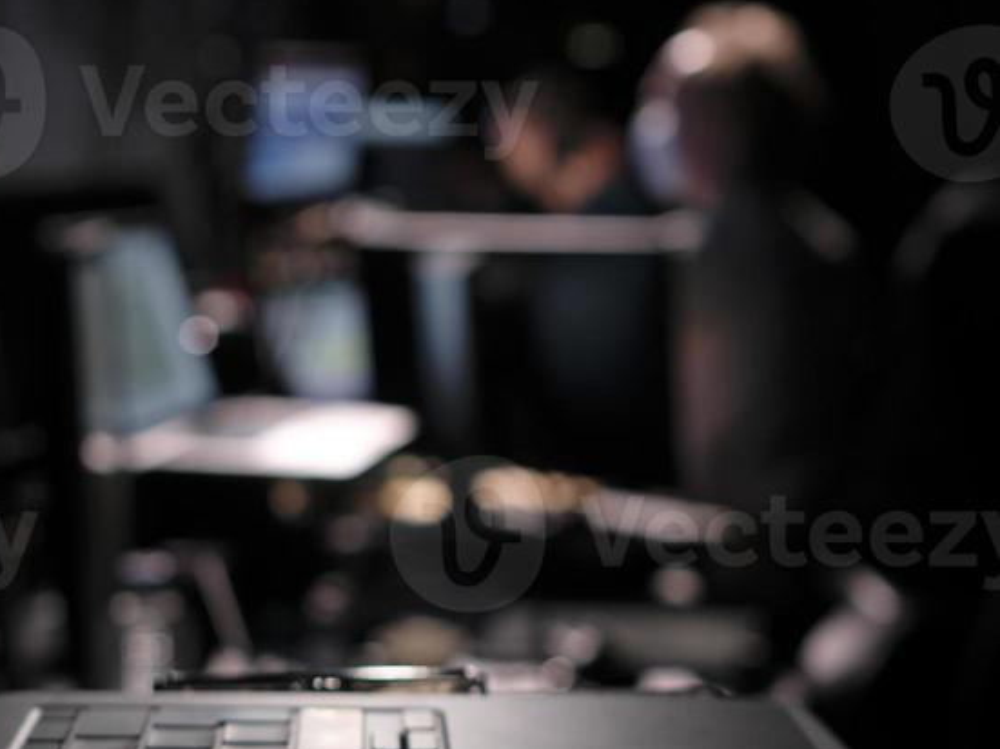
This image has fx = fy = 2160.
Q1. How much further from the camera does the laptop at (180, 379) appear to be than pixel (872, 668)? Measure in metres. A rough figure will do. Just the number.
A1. 0.3

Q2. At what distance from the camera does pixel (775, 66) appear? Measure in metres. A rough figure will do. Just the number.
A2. 1.6

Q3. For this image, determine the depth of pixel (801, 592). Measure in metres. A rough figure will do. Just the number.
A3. 1.5

